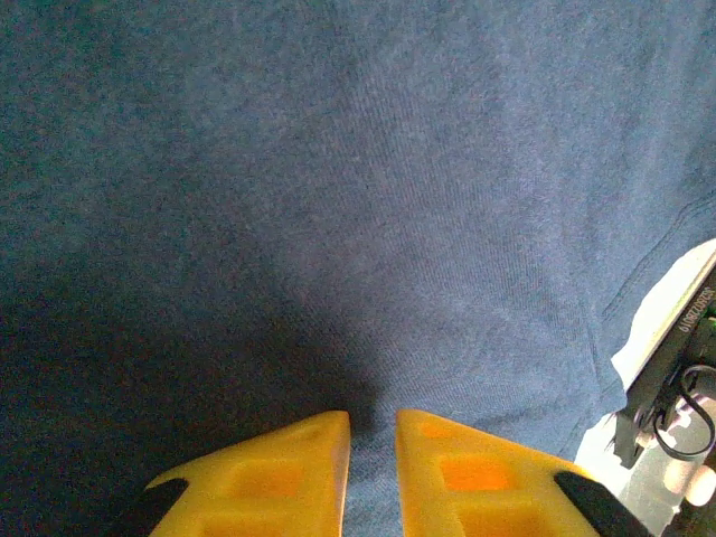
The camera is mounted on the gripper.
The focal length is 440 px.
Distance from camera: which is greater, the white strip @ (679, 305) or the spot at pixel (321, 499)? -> Farther: the white strip @ (679, 305)
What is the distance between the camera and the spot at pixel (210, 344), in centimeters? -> The spot at pixel (210, 344) sits about 7.4cm away.
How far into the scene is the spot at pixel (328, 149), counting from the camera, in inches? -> The spot at pixel (328, 149) sits about 3.0in away.
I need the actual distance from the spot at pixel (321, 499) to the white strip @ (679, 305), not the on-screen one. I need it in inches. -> Looks like 12.3in.
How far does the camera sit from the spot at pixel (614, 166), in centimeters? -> About 15.7cm.
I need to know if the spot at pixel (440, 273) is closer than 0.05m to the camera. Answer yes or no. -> No.
